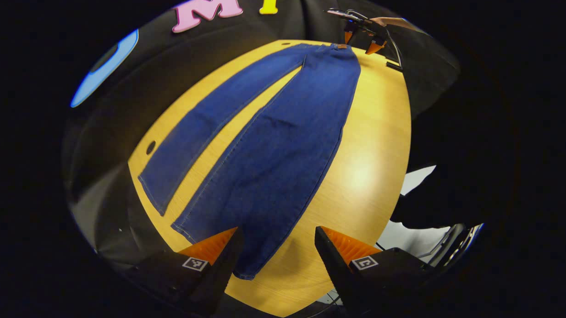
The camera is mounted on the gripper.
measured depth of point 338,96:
11 in.
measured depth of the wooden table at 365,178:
8 in.
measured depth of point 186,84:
16 in.
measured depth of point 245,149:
10 in.
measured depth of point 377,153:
9 in.
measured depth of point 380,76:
13 in.
